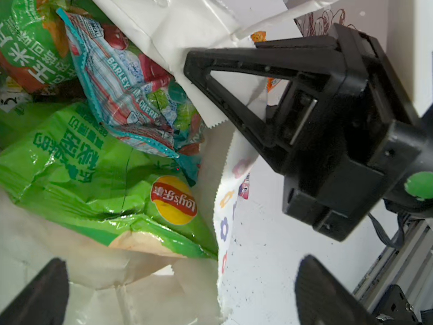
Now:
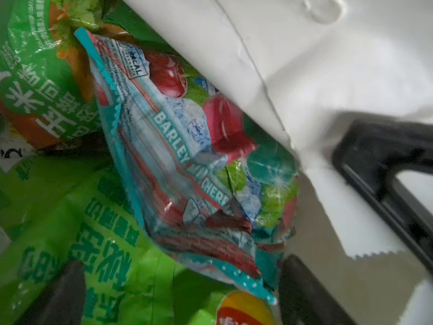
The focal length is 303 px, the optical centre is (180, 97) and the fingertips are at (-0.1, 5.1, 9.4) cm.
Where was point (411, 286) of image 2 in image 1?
[231, 135]
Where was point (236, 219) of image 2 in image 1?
[162, 126]
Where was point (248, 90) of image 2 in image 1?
[145, 42]
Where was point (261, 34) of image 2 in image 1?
[141, 15]
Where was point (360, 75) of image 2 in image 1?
[187, 30]
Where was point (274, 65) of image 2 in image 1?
[152, 29]
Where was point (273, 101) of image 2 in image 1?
[156, 47]
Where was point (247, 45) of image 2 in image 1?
[135, 21]
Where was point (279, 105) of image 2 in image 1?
[159, 49]
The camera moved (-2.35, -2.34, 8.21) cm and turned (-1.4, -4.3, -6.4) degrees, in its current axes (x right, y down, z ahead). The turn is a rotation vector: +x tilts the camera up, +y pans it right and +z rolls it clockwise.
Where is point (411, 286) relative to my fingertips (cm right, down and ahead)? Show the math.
In image 1: (231, 135)
Lens distortion: small
With the camera's turn undone = (231, 135) rotated by (1.4, 4.3, 6.4) degrees = (250, 135)
Disparity in x = 250 - 411 = -161 px
Pixels from centre = 250 - 180 = 70 px
Depth = (focal length * move right - pixels from centre * move ahead) / disparity = (303 * (-2.35) - 70 * 8.21) / (-161) = (-712.05 - 574.7) / (-161) = -1286.75 / (-161) = 8.0 cm
Right of the camera ~ 6.1 cm
Down from the camera ~ 4.7 cm
From the fingertips = (right, down, depth) - fingertips = (6.1, 4.7, 8.0) - (-0.1, 5.1, 9.4) = (6.2, -0.4, -1.4) cm
If I closed now, would that point be between the fingertips? no
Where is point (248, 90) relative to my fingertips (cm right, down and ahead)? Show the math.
In image 1: (145, 42)
Lens distortion: small
With the camera's turn undone = (145, 42) rotated by (1.4, 4.3, 6.4) degrees = (174, 32)
Disparity in x = 174 - 248 = -74 px
Pixels from centre = 174 - 180 = -6 px
Depth = (focal length * move right - pixels from centre * move ahead) / disparity = (303 * (-2.35) - (-6) * 8.21) / (-74) = (-712.05 - (-49.26)) / (-74) = -662.79 / (-74) = 9.0 cm
Right of the camera = (x - centre x) * depth / focal length = (248 - 180) * 9.0 / 303 = 2.0 cm
Down from the camera = (y - centre y) * depth / focal length = (90 - 97) * 9.0 / 303 = -0.2 cm
From the fingertips = (right, down, depth) - fingertips = (2.0, -0.2, 9.0) - (-0.1, 5.1, 9.4) = (2.1, -5.3, -0.4) cm
If I closed now, would that point be between the fingertips? no
